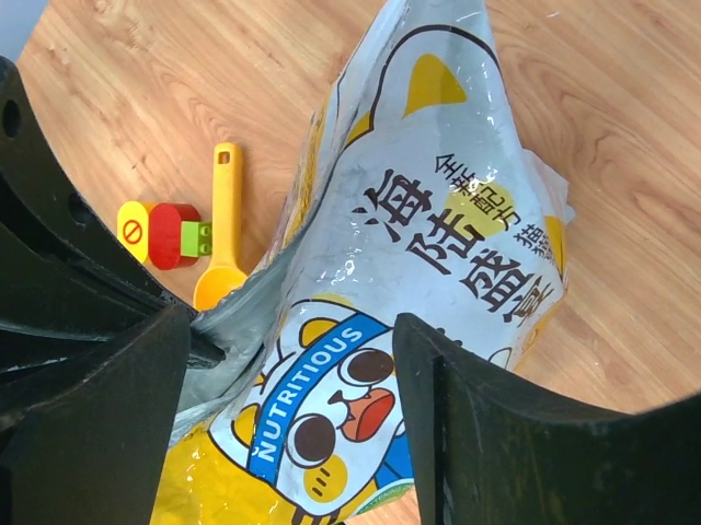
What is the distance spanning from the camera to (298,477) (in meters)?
0.224

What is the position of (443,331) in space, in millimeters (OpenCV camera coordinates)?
(40, 31, 211)

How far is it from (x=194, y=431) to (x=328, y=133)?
0.143 m

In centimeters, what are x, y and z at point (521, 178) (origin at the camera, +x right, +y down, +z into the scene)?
(6.0, -2.9, 17.1)

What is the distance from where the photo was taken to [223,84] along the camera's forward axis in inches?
16.89

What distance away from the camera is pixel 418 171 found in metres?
0.171

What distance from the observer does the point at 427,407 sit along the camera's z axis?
0.103 metres

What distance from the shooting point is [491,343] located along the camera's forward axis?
0.715ft

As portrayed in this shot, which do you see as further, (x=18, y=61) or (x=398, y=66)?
(x=18, y=61)

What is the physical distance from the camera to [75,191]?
0.377 feet

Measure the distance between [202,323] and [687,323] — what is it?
13.01 inches

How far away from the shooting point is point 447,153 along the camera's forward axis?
16.9 centimetres

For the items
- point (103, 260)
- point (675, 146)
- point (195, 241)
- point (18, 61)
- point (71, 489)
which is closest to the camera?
point (71, 489)

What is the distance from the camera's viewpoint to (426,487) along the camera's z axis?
0.348ft

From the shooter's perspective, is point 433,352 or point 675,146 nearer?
point 433,352

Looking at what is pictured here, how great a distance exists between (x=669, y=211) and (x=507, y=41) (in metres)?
0.164

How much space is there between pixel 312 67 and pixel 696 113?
0.911ft
